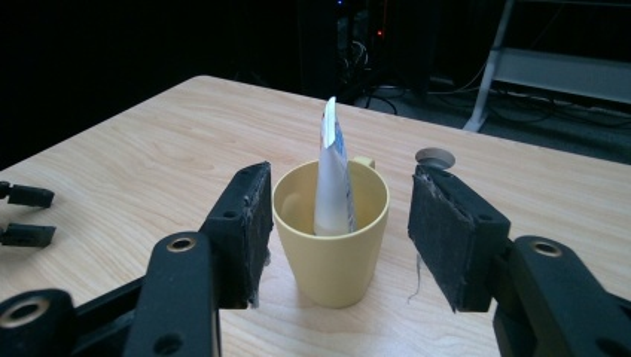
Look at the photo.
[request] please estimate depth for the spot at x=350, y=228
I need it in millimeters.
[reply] 238mm
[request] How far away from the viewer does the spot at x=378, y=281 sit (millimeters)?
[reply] 290mm
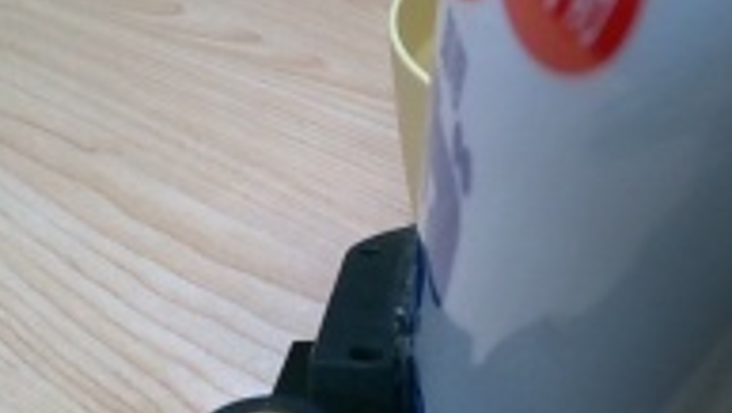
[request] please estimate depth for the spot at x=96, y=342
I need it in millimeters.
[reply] 269mm
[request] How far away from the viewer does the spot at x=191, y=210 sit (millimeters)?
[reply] 310mm
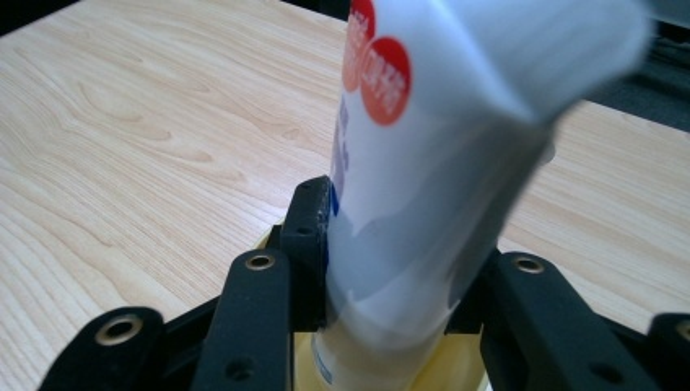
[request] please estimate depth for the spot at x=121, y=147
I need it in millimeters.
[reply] 297mm
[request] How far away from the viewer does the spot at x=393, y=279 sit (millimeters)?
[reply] 64mm
